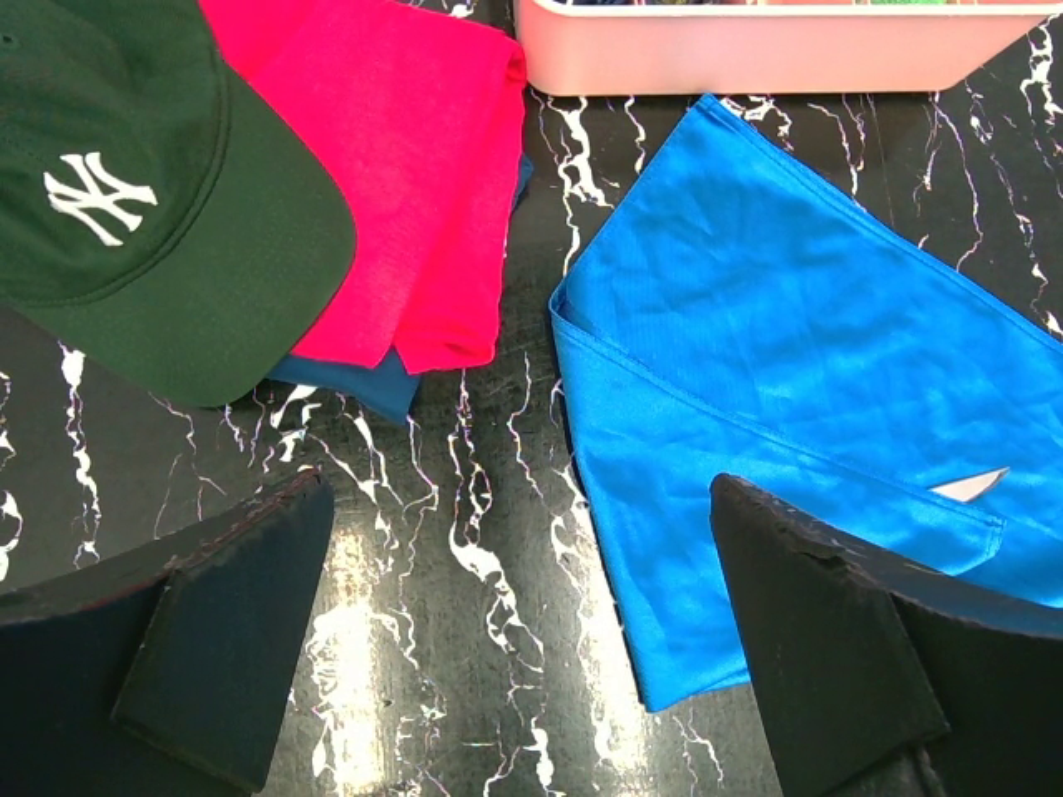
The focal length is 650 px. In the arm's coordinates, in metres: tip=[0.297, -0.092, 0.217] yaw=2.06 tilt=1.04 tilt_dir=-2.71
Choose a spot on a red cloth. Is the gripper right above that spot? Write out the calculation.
Red cloth: pixel (404, 95)
Where the gripper would land: (493, 503)
Offset right in the image ≈ -0.052 m
Offset up in the image ≈ 0.212 m
Image right, in the arm's axes = (cos(yaw), sin(yaw)) = (cos(2.06), sin(2.06)) = (-0.470, 0.883)
Image up, in the arm's axes = (-sin(yaw), cos(yaw)) = (-0.883, -0.470)
Move = offset right × image right + offset up × image up = -0.052 × (-0.470, 0.883) + 0.212 × (-0.883, -0.470) = (-0.163, -0.146) m
Goal = tip + move = (0.297, -0.092) + (-0.163, -0.146) = (0.134, -0.238) m
Distance to move = √((-0.163)² + (-0.146)²) = 0.219 m
Lined up (within 0.02 m)? 0.219 ≥ 0.02, so no
